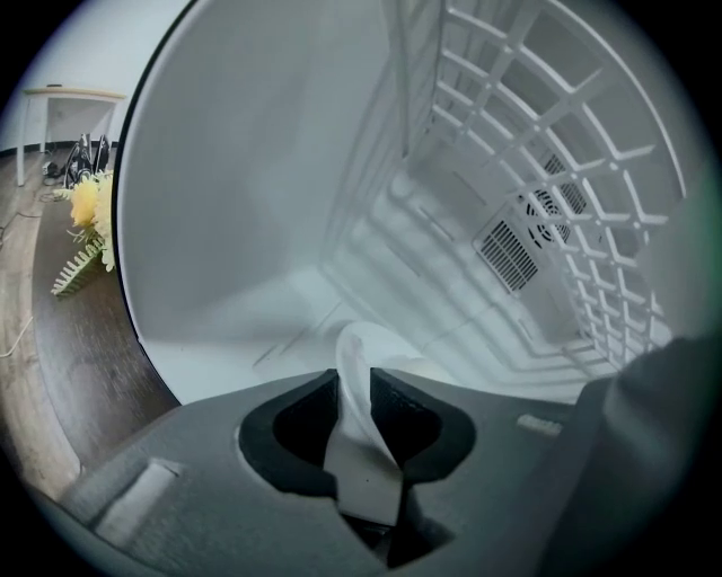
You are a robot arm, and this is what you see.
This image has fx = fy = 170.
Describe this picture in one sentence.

A gripper with black-edged jaws holds a pale, slender object inside a white, box-like interior with a grid rack and slotted vents, while yellow flowers and a table are visible outside on the left.

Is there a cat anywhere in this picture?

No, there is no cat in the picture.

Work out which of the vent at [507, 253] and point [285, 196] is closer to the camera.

point [285, 196]

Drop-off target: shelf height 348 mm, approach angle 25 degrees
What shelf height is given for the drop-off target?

348 mm

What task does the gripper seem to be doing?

It seems to be placing a pale object into, or taking it out of, a white compartment.

